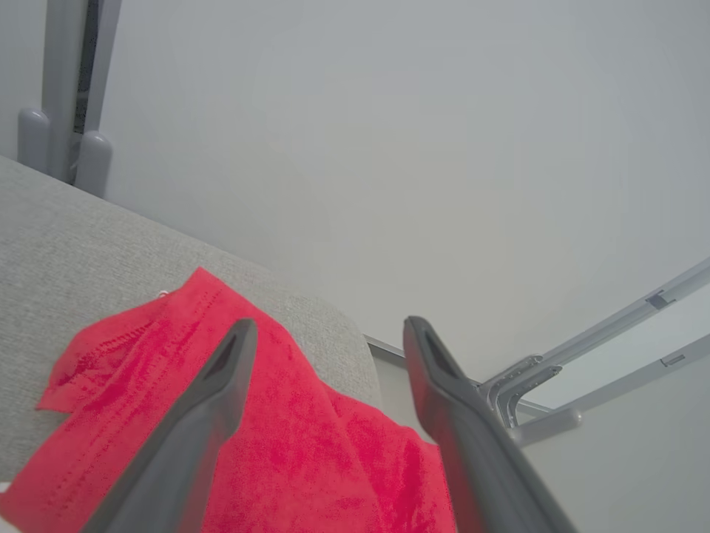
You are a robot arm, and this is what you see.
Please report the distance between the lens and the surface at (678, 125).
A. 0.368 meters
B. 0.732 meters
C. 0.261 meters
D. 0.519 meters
D.
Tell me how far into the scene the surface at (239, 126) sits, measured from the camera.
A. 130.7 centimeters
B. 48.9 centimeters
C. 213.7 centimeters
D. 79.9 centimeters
B.
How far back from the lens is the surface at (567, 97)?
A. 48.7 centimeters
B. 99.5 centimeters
A.
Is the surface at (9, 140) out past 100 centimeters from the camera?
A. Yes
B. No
B.
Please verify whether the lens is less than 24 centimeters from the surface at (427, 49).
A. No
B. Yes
A.
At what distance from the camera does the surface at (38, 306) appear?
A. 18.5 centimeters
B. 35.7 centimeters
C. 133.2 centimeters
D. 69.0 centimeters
A.
